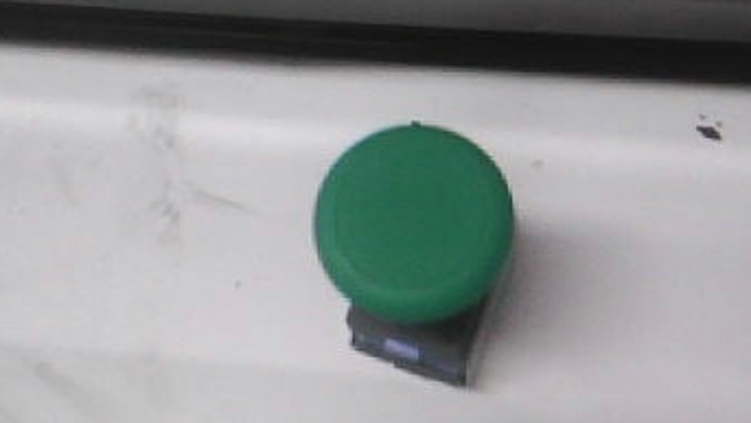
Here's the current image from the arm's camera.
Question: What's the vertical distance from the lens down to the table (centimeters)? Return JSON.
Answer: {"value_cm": 25.9}

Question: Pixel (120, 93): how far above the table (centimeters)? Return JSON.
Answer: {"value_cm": 0.0}

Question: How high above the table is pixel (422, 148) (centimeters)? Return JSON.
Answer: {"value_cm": 7.1}

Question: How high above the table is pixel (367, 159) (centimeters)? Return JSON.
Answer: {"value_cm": 7.1}

